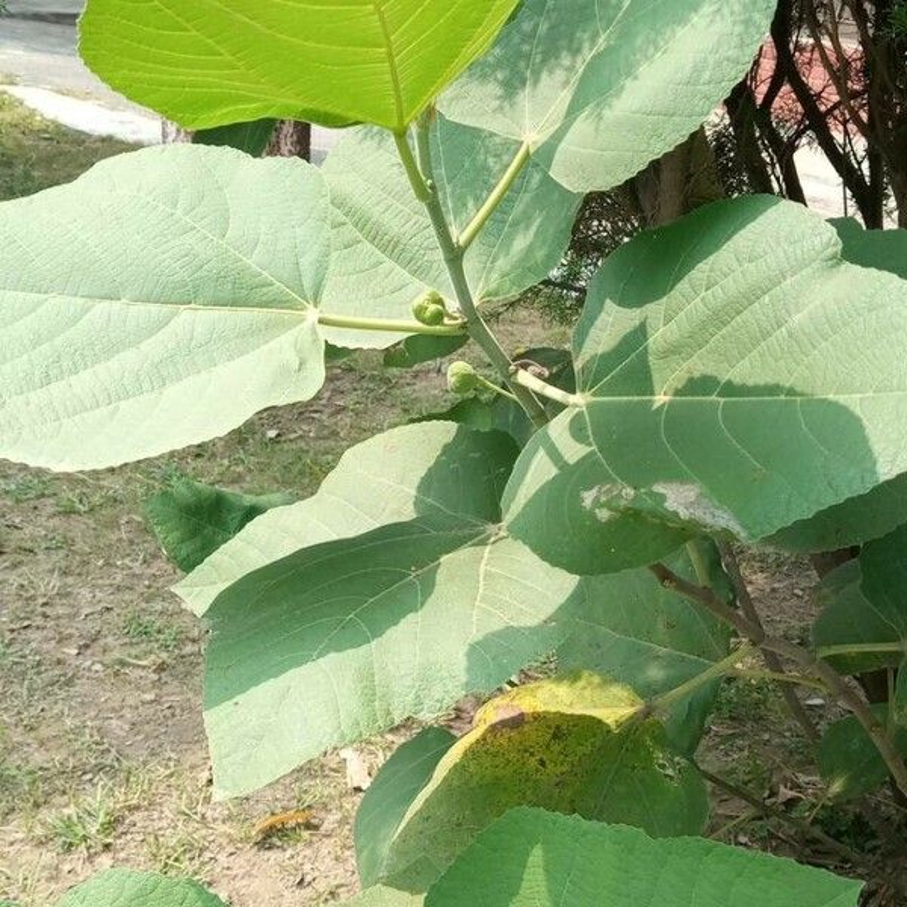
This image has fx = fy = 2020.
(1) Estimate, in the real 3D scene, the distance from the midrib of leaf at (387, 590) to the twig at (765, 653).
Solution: about 19.2 in
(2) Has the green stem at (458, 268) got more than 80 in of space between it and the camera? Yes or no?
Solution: no
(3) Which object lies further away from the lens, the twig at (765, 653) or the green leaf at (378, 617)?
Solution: the twig
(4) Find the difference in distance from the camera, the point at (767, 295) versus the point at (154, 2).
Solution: about 4.7 in
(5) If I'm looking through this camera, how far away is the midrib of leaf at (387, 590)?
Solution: about 36.8 in
